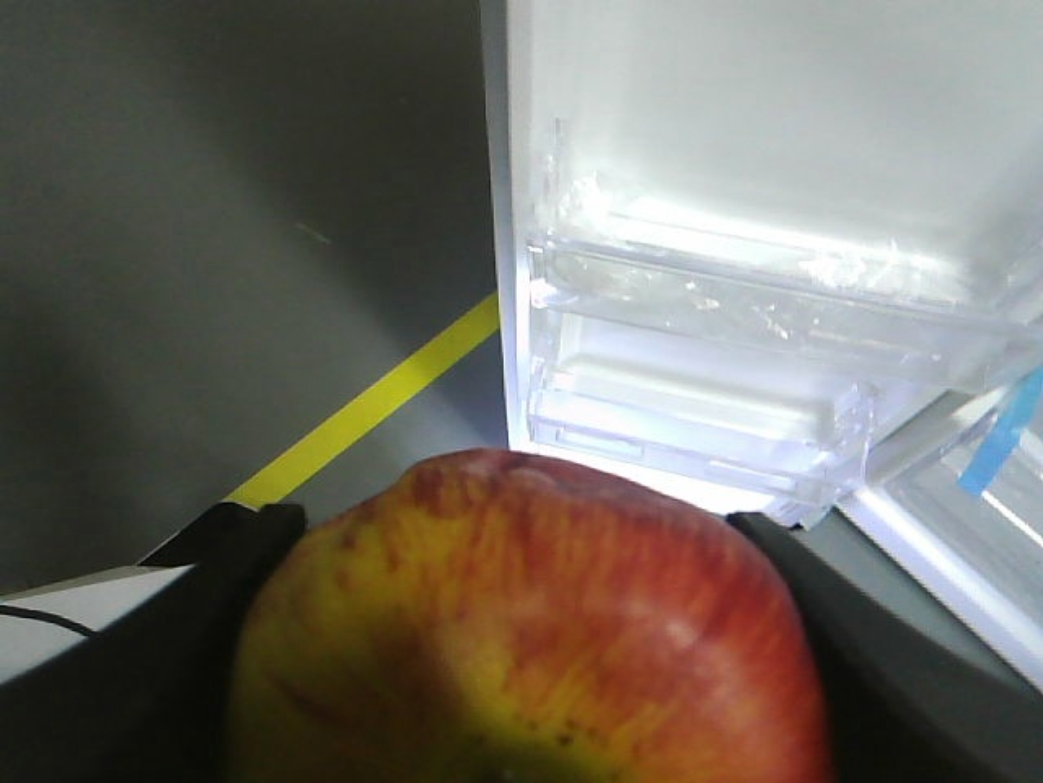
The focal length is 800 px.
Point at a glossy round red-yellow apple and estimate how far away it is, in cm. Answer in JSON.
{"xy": [523, 619], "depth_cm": 8.1}
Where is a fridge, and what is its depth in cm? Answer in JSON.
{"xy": [770, 207], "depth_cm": 46.8}
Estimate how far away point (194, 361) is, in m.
1.219
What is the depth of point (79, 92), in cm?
145.4
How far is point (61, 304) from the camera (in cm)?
126.8
